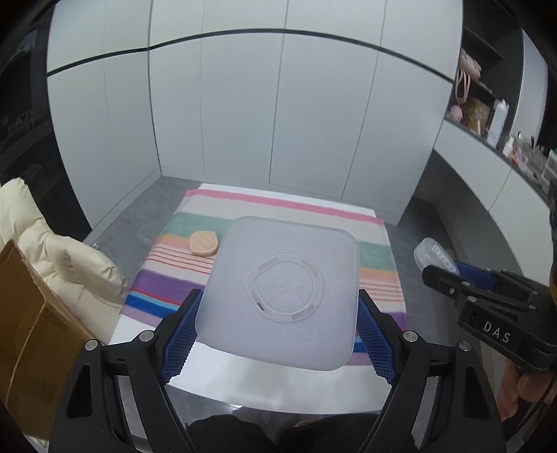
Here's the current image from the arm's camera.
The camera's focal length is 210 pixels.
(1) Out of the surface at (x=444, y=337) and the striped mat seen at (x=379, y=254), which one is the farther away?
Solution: the surface at (x=444, y=337)
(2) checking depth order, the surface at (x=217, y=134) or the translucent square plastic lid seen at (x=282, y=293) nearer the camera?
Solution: the translucent square plastic lid seen at (x=282, y=293)
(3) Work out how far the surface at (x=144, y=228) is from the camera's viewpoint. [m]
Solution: 1.073 m
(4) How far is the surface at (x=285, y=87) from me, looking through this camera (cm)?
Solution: 92.9 cm
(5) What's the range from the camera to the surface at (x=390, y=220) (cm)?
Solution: 129.0 cm
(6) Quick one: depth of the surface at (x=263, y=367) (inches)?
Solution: 11.4 in
